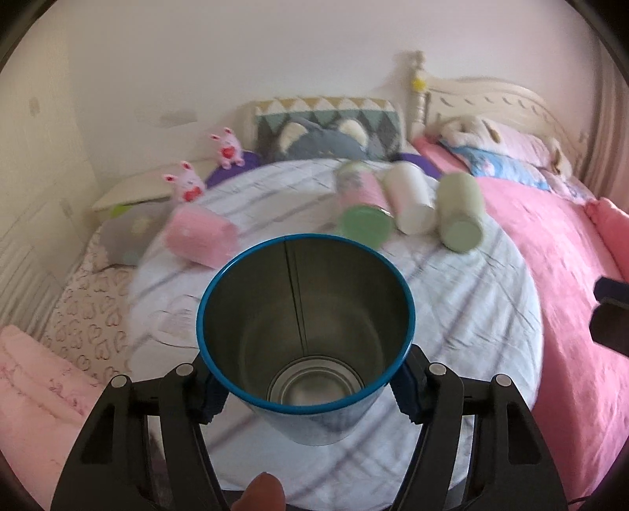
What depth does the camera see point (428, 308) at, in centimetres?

It's about 20.9 centimetres away.

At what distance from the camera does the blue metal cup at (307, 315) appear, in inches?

Looks like 4.6 inches.

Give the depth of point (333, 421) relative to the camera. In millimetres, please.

Estimated at 66 millimetres.

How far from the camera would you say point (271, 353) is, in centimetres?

About 12.2 centimetres from the camera.

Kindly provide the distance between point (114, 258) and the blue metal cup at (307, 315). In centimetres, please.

~117.2 centimetres

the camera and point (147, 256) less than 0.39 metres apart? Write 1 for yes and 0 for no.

1

